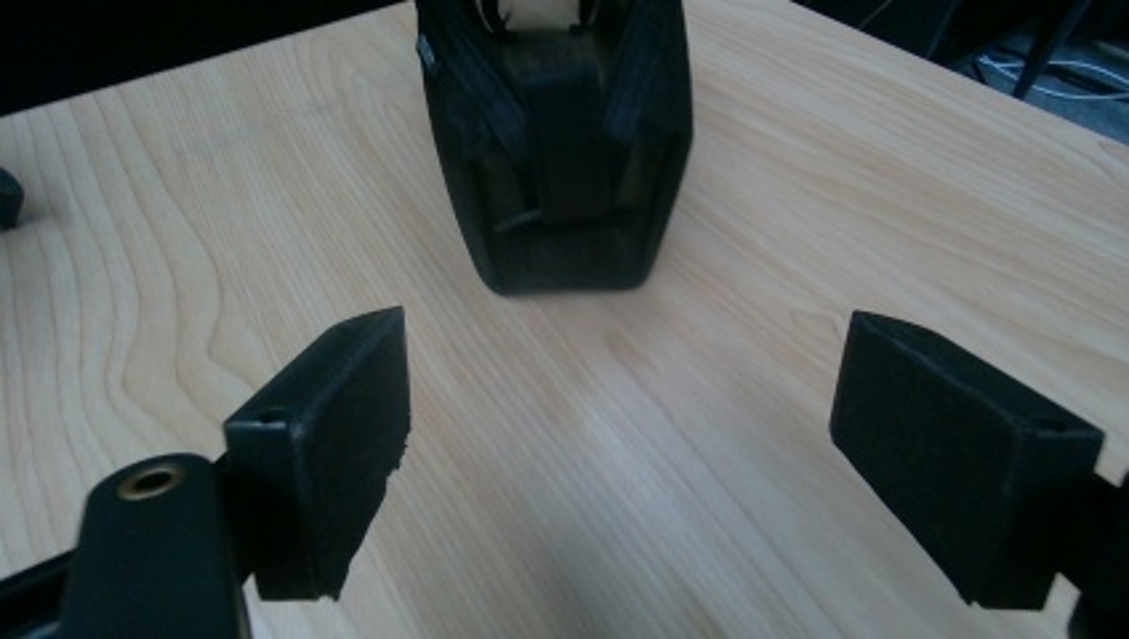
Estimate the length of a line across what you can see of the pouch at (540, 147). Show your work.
Real span ≈ 7.2 cm
Endpoints: (438, 147), (690, 147)
Apparent span = 690 - 438 = 252 px
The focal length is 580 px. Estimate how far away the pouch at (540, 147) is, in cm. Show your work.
Depth = focal length * real span / apparent span = 580 * 7.2 / 252 = 16.6 cm
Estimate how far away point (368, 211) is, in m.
0.23
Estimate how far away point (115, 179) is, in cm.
24.1
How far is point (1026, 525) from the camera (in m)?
0.07
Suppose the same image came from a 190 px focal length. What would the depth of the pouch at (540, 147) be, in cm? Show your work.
Depth = focal length * real span / apparent span = 190 * 7.2 / 252 = 5.4 cm
